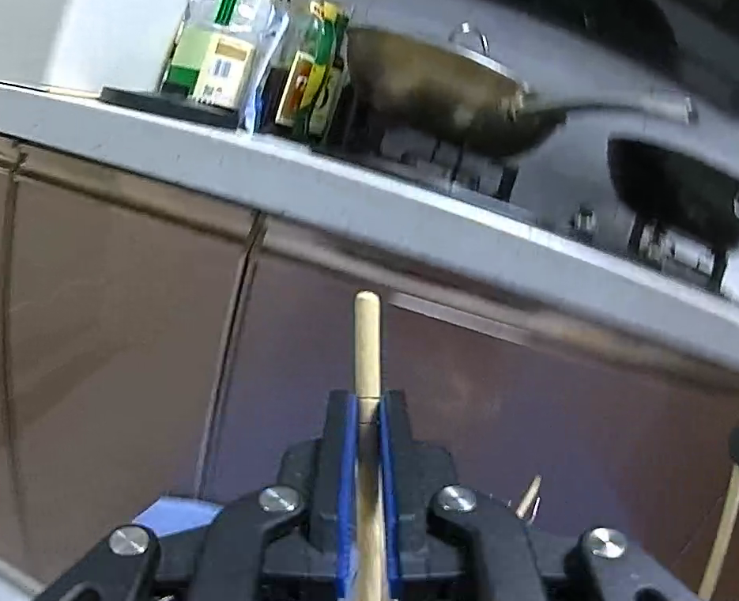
The z-distance from the camera to the upright chopstick at pixel x=368, y=504 is 0.12m.
Along the camera's viewing axis, point x=696, y=408 is 0.39m out.
Point x=716, y=181 is at a depth of 0.49m.
In the real scene, the upright chopstick at pixel x=368, y=504 and point x=424, y=237 are separated by 0.25m, point to point.
Given point x=179, y=493 and point x=506, y=346, the farther one from the lens is point x=179, y=493.
Looking through the camera, point x=248, y=311 is about 0.38m away.
From the lens, point x=451, y=398 is about 0.39m away.
